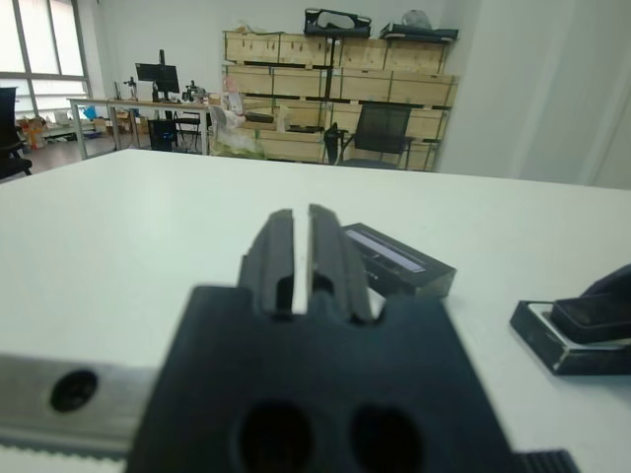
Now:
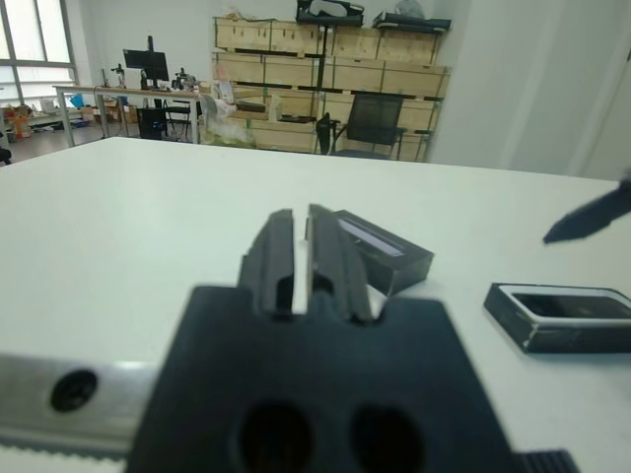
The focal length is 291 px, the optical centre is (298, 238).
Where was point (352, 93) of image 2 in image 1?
[360, 103]
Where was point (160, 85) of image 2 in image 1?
[171, 97]
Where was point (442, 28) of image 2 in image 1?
[449, 37]
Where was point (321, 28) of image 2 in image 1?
[329, 40]
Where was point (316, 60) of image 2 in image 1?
[324, 71]
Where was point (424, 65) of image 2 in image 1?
[431, 75]
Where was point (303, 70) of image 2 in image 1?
[311, 81]
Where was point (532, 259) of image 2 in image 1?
[556, 274]
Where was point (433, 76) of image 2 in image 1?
[441, 85]
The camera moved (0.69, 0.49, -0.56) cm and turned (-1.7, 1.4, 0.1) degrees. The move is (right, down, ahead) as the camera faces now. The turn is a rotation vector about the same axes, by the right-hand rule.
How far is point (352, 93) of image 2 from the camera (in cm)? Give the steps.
Match in image 1: (360, 103)
Lens distortion: small
Without the rotation = (360, 103) rotated by (1.7, -1.4, -0.1) degrees = (353, 93)
Parallax in x = 353 - 352 = 1 px, too small to triangulate
Estimated depth ≈ 259.9 cm
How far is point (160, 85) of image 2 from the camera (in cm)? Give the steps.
Match in image 1: (171, 97)
Lens distortion: small
Without the rotation = (171, 97) rotated by (1.7, -1.4, -0.1) degrees = (160, 85)
Parallax in x = 160 - 160 = 0 px, too small to triangulate
Estimated depth ≈ 324.3 cm
